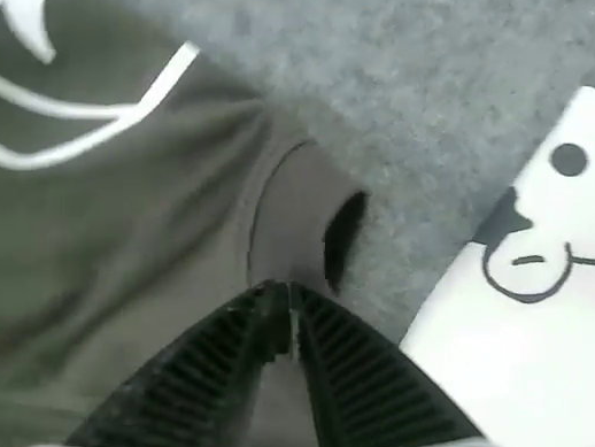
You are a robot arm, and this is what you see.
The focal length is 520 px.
Prompt: Next, the distance between point (75,97) and point (201,154). Give it in m. Round it. Tell me briefly.
Response: Around 0.04m, point to point.

Prompt: Range to point (585,421) in m? Round it. Tell me briefly.
Response: 0.18m.

Prompt: How far back from the lens is point (201,154) in m? Round it. Tell me briefly.
Response: Estimated at 0.16m.

Prompt: What's the distance from my viewpoint to point (176,38) in m? Round it. Answer in a sentence.
Response: Its depth is about 0.16m.

Prompt: the depth at point (75,97) in m? Round it. Tell me briefly.
Response: Around 0.16m.

Prompt: At what distance from the camera does point (546,406) appear in m? Round it. Answer in a sentence.
Response: It's roughly 0.18m from the lens.

Prompt: How much distance separates the camera from point (71,78) in m? Round it. Answer in a sentence.
Response: It's 0.16m away.

